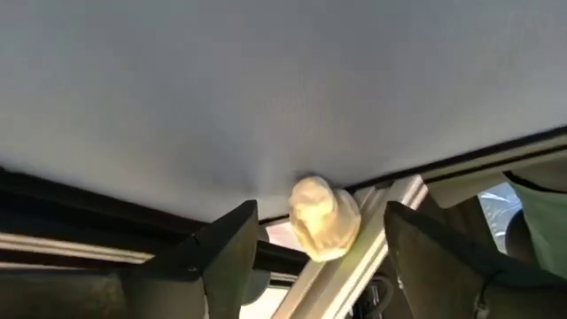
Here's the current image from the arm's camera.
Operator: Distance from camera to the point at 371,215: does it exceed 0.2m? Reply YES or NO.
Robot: NO
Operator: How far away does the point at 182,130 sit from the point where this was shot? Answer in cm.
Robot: Roughly 8.4cm
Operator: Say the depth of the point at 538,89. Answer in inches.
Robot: Roughly 2.8in
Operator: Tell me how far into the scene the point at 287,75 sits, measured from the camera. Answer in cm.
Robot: Roughly 6.7cm
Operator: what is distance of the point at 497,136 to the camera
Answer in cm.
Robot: Roughly 9.2cm
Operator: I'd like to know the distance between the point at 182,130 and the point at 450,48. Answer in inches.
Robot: Roughly 2.8in
